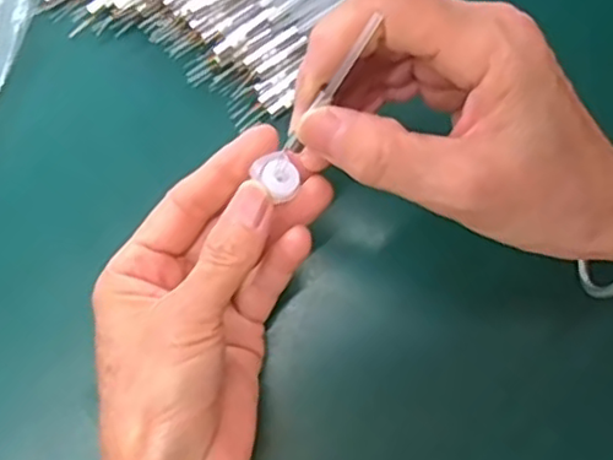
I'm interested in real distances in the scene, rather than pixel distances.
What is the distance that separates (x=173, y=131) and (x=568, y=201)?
183mm

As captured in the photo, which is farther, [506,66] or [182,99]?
[182,99]

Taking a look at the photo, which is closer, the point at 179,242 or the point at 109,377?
the point at 109,377

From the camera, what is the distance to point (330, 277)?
32.7cm

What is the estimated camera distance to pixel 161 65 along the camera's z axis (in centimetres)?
33.9

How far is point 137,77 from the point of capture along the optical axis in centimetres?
34.0

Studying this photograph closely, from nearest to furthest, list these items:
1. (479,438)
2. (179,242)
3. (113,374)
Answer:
(113,374)
(179,242)
(479,438)

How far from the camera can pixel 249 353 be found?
0.955ft

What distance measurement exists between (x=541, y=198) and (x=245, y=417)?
13.2 centimetres

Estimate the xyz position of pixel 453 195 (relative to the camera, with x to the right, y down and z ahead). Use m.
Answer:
(0.046, -0.011, 0.231)

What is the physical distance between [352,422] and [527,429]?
7.6 cm

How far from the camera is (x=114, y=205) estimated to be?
0.336 m

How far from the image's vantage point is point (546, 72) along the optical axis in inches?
8.88

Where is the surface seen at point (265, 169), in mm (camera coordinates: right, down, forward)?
(-15, -22, 269)

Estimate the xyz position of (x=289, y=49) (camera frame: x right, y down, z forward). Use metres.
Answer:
(-0.008, -0.083, 0.338)

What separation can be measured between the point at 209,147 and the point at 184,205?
0.068 meters

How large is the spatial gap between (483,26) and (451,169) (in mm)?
44

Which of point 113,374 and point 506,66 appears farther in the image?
point 113,374

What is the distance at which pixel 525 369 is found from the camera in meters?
0.322

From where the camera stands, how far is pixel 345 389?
12.63 inches

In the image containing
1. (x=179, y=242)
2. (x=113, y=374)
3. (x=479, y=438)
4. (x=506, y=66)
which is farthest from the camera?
(x=479, y=438)

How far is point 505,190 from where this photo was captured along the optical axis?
230 millimetres

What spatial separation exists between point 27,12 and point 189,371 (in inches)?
7.92
